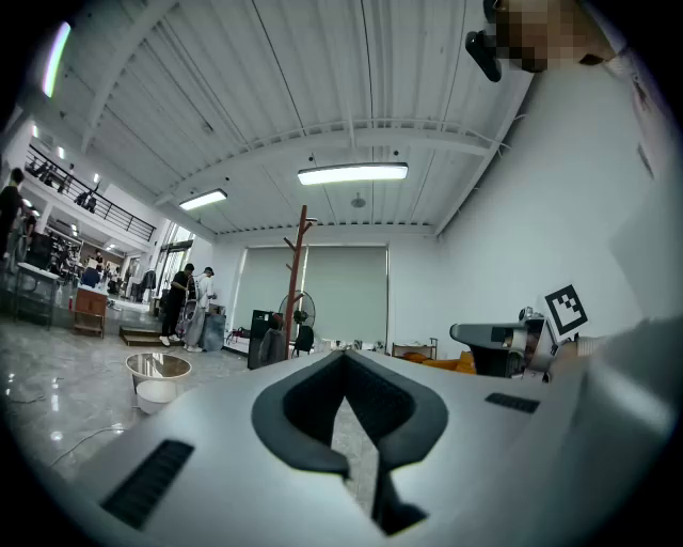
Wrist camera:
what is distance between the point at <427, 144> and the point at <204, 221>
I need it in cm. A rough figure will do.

Best guess: 466 centimeters.

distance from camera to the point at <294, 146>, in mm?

Close to 1446 millimeters.

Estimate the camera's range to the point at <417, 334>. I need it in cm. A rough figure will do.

Roughly 260 centimeters from the viewpoint.

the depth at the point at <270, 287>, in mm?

Estimated at 3406 millimeters.

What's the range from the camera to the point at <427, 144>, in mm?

I'd say 1236 millimeters.

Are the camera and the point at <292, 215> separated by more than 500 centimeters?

Nope

